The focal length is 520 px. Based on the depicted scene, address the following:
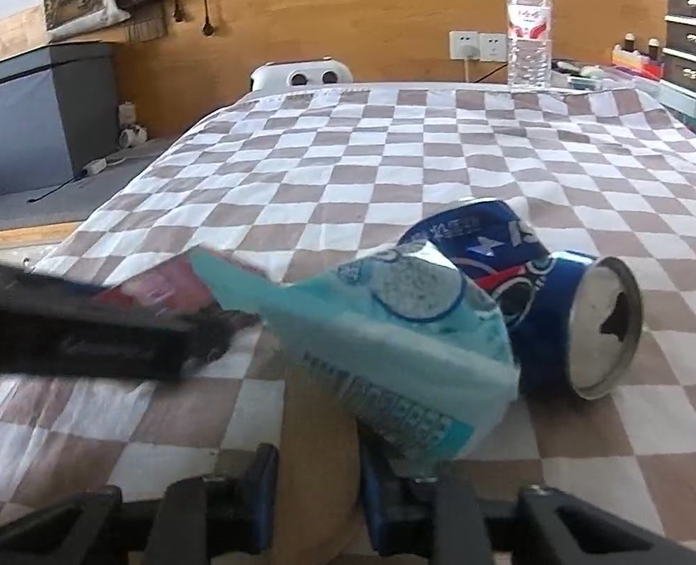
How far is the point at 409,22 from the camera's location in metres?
1.370

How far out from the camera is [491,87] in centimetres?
69.7

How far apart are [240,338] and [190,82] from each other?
1.452 m

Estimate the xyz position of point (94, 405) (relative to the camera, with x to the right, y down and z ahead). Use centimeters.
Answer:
(-10.6, 5.0, 19.8)

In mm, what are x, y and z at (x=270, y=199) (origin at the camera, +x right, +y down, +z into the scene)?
(-58, -64, 394)

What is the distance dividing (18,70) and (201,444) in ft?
4.492

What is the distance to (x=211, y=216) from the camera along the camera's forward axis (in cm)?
37.3

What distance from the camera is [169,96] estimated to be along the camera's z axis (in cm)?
148.8

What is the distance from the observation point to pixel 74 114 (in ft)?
4.028

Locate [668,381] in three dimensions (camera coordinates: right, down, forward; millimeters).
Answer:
(141, 40, 197)

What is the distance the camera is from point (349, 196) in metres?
0.390

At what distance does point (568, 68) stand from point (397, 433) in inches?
56.06

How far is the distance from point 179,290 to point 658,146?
0.558 m

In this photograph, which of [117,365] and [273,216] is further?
[273,216]

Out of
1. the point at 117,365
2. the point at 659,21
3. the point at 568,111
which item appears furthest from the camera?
the point at 659,21

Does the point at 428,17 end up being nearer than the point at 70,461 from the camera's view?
No

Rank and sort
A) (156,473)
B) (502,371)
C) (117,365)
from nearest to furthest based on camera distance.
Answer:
(502,371), (117,365), (156,473)

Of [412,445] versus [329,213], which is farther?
[329,213]

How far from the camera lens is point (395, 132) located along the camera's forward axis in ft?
1.803

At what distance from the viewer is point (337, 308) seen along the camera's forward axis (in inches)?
4.89

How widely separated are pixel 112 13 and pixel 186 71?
299 millimetres

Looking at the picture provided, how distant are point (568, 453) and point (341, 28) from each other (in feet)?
4.778

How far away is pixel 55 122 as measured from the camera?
1.173m
